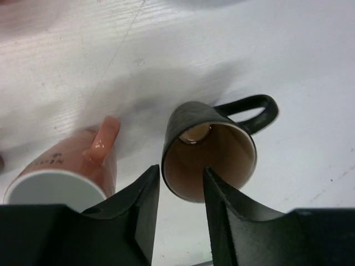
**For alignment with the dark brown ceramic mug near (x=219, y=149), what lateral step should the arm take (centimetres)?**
3.4 cm right

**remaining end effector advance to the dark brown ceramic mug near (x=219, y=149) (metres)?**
0.033 m

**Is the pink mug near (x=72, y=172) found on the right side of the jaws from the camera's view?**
nope

